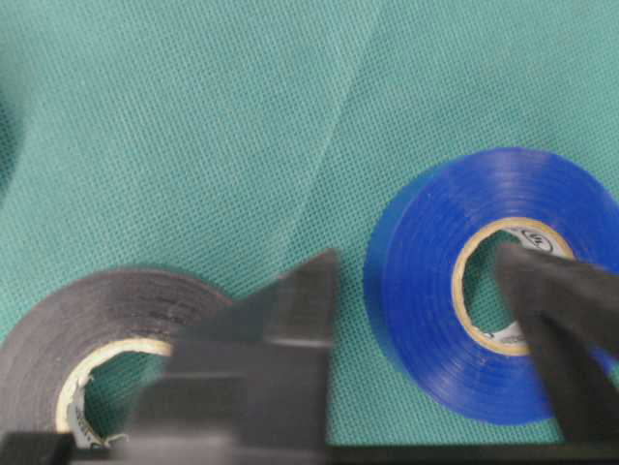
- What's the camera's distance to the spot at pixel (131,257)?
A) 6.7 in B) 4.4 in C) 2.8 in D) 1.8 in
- A
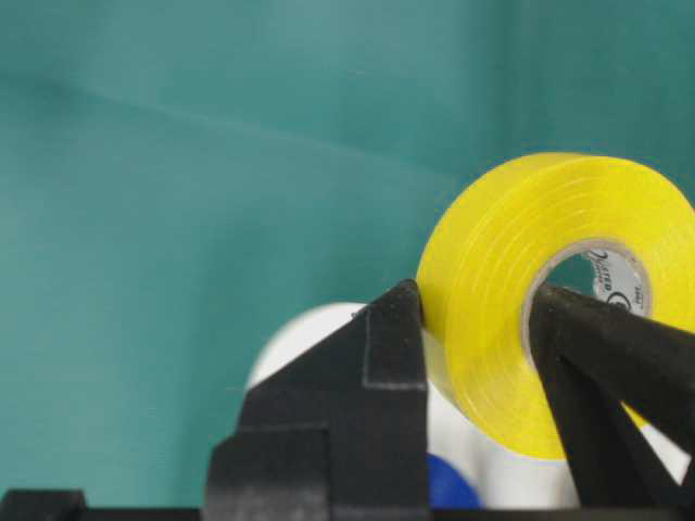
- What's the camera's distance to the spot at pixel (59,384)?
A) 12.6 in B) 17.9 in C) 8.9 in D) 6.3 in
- C
